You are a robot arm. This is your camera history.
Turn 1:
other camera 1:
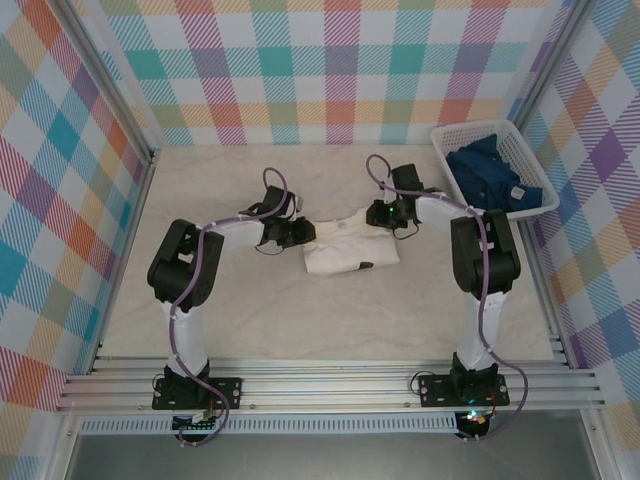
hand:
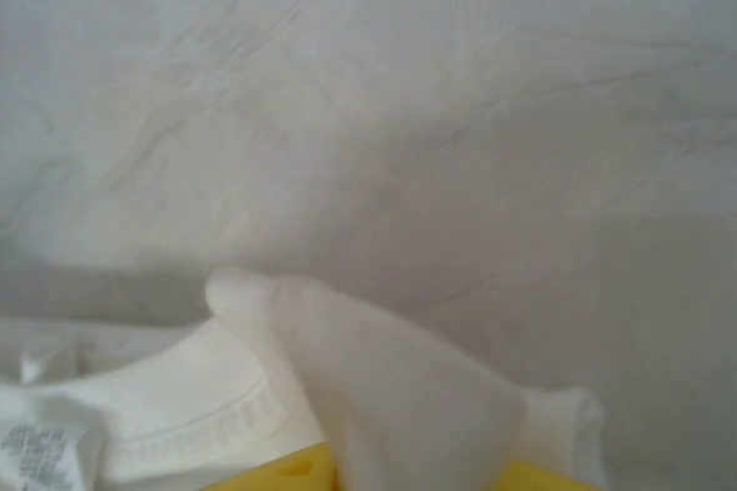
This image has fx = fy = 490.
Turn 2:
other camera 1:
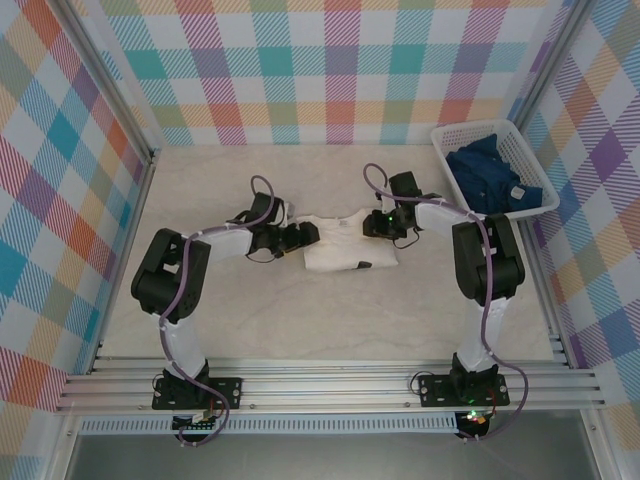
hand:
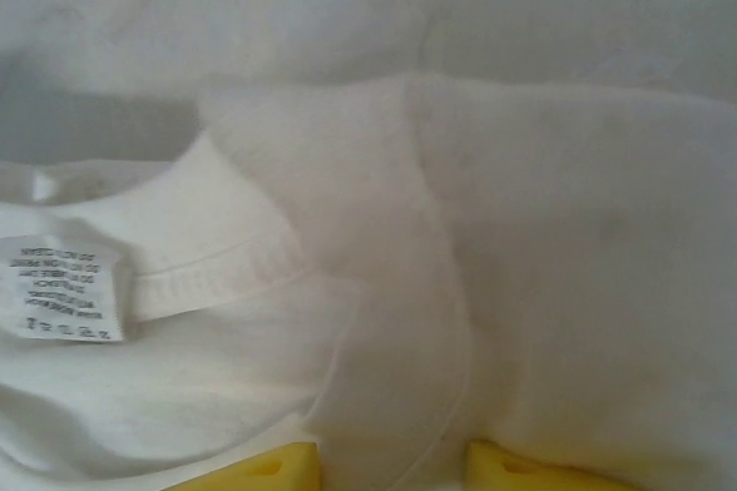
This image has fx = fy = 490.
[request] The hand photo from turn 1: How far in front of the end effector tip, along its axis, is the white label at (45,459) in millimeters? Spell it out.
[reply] Twenty-three millimetres.
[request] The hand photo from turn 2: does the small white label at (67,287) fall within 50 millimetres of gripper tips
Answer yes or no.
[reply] No.
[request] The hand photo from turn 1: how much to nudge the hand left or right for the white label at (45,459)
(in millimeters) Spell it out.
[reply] Eighty-seven millimetres to the left.
